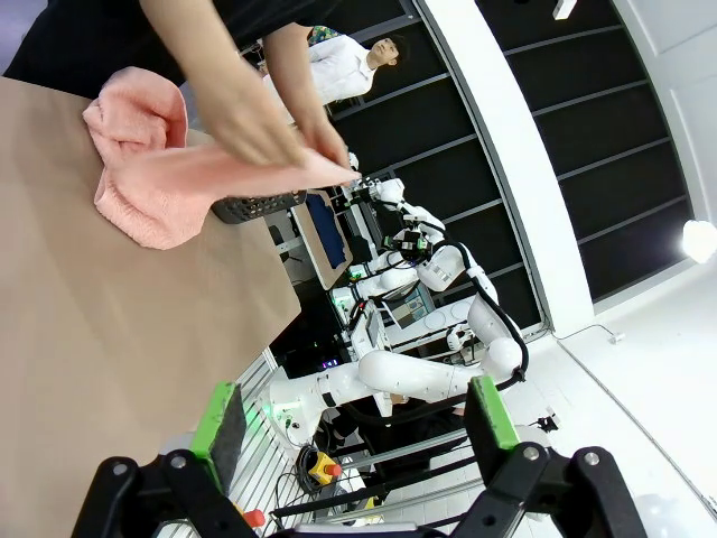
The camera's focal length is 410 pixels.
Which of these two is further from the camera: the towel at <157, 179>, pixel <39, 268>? the towel at <157, 179>
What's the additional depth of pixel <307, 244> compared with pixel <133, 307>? approx. 1.53 m
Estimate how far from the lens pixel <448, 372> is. approx. 0.99 m
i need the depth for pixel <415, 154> approx. 4.40 m
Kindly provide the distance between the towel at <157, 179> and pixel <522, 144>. approx. 4.11 m
